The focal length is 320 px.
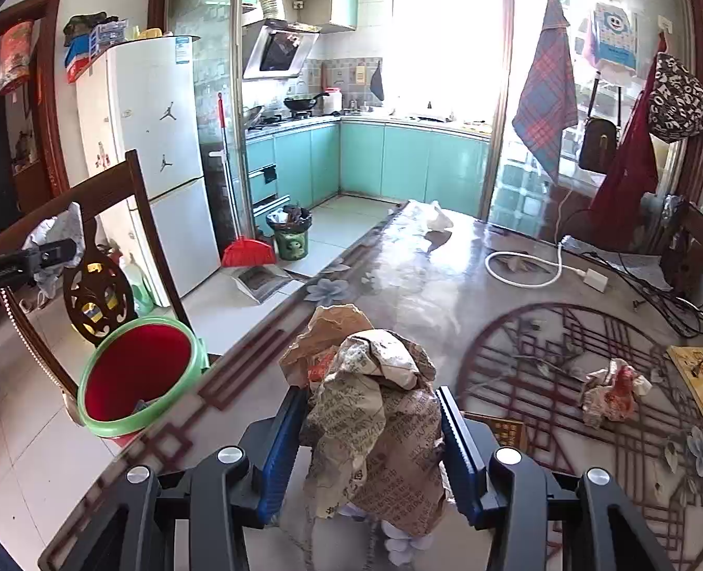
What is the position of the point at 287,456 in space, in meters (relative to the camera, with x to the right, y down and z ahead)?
(-0.020, 0.050, 0.084)

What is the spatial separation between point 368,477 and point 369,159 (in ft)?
9.38

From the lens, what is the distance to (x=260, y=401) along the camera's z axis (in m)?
0.28

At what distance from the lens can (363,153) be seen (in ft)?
8.79

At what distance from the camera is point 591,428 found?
0.24 meters

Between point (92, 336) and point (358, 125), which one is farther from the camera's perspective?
point (358, 125)

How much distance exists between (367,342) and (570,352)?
35.2 cm

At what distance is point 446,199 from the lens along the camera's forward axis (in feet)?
8.35

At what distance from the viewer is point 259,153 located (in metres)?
1.94

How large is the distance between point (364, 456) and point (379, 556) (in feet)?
0.54

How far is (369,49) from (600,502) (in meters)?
3.50

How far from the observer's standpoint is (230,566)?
0.04 meters

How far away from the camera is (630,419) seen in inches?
9.23

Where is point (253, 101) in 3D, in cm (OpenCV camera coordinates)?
(-83.6, -157.0, 230.4)

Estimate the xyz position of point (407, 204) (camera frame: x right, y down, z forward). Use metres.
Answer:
(0.124, -0.183, 0.699)

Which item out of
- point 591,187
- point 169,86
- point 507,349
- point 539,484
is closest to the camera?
point 539,484

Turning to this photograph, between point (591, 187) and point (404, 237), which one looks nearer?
point (404, 237)

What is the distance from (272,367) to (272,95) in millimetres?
2861

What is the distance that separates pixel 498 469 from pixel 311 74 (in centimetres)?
353.1

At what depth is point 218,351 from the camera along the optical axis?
53.13 inches

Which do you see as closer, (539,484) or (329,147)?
(539,484)

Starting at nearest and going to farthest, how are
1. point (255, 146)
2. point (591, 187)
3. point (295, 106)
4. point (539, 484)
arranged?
point (539, 484) → point (591, 187) → point (255, 146) → point (295, 106)

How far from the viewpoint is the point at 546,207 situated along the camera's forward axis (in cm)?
98.7
